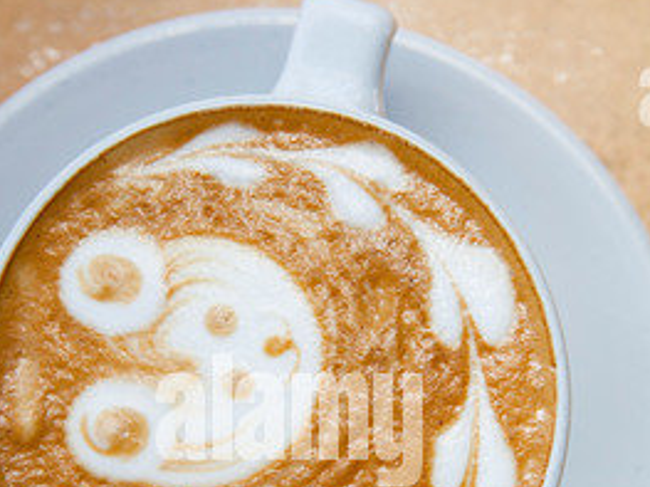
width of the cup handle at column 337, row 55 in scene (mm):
17
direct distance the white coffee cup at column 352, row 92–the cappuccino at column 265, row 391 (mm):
56
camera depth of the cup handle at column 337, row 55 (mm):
261
